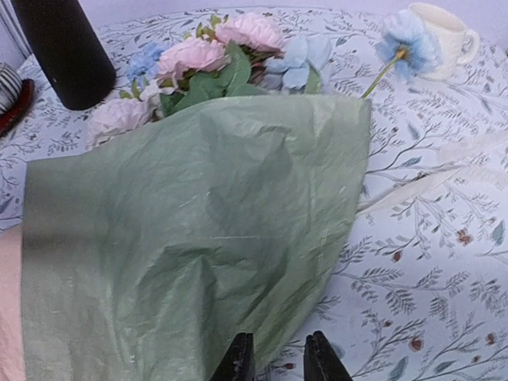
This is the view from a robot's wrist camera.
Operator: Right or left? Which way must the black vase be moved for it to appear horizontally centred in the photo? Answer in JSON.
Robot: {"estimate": "right"}
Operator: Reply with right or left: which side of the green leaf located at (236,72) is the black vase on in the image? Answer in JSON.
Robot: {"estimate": "left"}
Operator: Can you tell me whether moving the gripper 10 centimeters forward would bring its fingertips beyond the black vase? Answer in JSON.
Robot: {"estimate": false}
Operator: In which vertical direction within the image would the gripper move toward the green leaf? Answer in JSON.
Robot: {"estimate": "up"}
